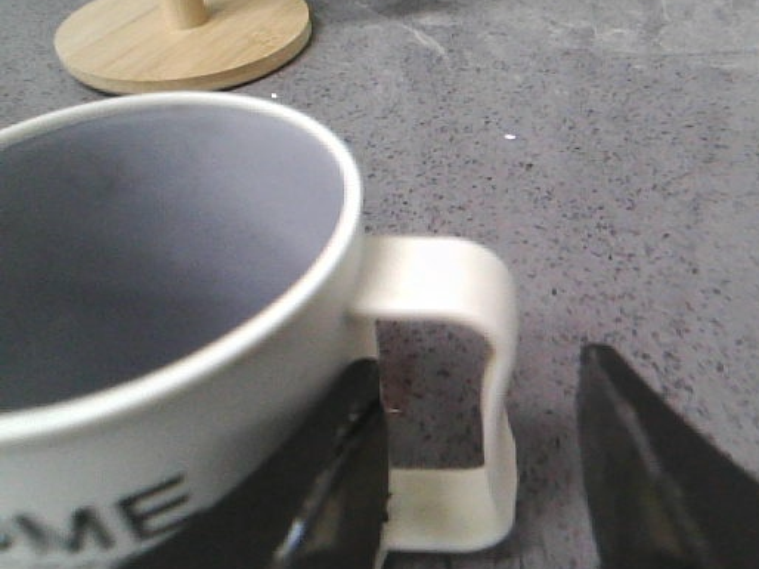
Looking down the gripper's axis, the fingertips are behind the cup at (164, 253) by 1.7 inches.
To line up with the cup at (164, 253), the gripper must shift left.
